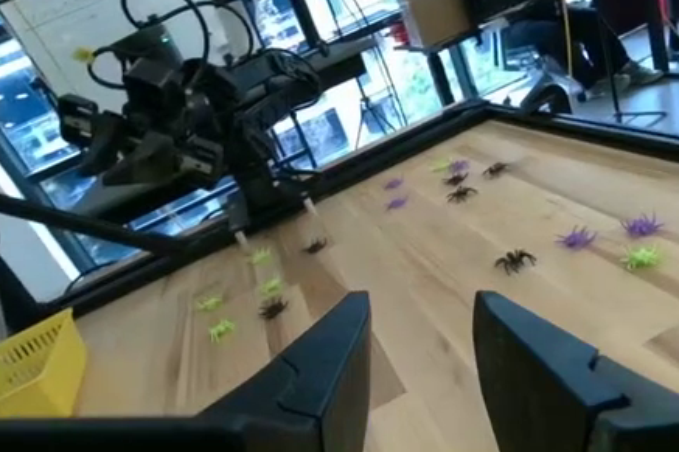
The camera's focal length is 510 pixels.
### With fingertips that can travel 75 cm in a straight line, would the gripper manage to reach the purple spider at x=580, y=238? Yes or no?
yes

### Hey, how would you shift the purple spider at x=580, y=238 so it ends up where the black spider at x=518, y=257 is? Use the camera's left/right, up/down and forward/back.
4.9 cm to the left / 1.6 cm down / 1.0 cm forward

